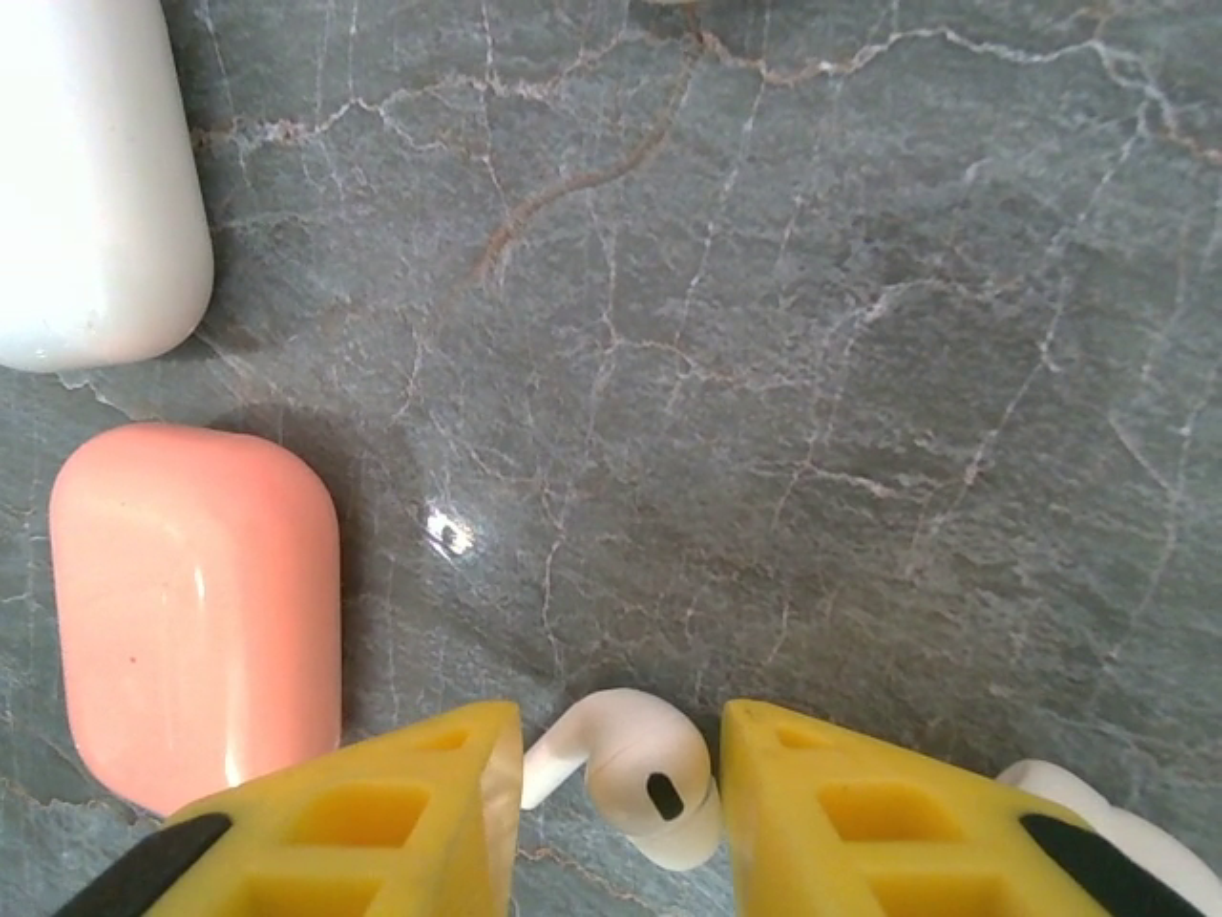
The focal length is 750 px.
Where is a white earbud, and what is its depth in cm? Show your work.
Location: (652, 784)
Edges: (545, 734), (719, 807)
Span in pixels = √((719 − 545)² + (807 − 734)²) = 189 px
True span ≈ 2.4 cm
Distance from the camera = focal length × true span ÷ span in pixels = 750 × 2.4 ÷ 189 = 9.5 cm
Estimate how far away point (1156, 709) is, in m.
0.08
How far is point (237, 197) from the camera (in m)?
0.11
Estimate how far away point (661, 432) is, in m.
0.09
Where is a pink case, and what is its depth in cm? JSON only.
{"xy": [193, 535], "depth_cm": 9.6}
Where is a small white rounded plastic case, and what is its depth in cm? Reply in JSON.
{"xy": [104, 224], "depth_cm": 9.3}
